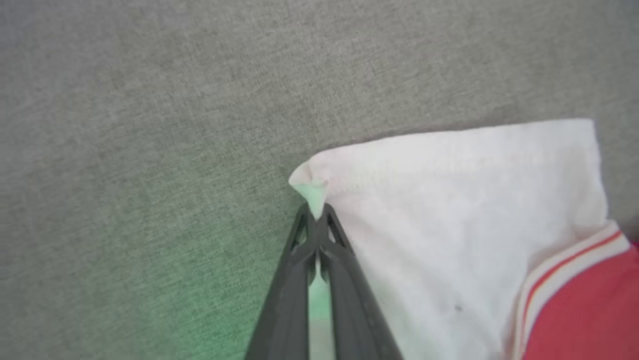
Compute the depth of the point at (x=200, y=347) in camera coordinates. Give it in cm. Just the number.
12.0

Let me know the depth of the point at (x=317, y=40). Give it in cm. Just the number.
12.7

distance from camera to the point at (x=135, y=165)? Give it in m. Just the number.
0.118

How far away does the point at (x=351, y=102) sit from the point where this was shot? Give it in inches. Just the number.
5.0

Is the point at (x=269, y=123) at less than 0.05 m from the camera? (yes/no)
No.

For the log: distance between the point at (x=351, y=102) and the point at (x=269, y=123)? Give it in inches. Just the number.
1.7

